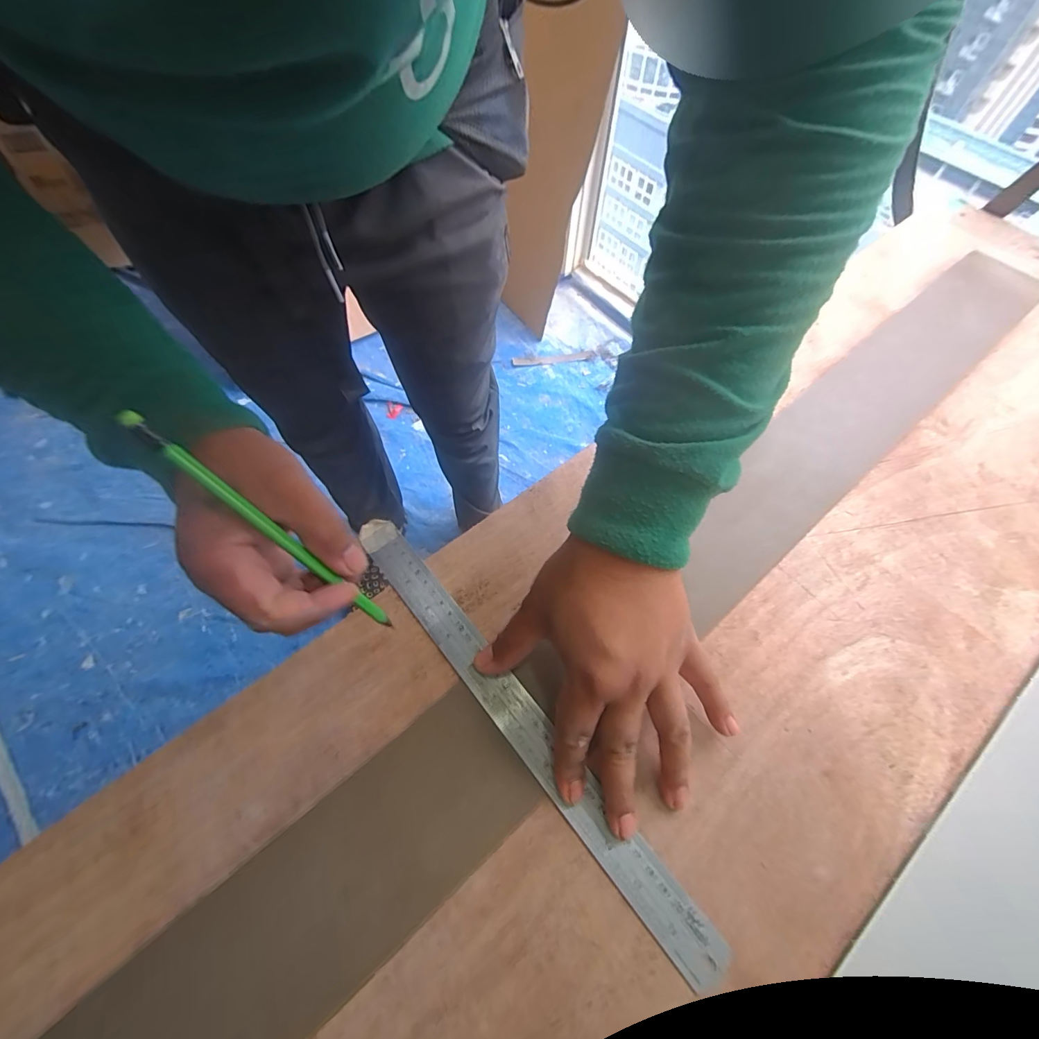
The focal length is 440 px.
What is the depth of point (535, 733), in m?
0.281
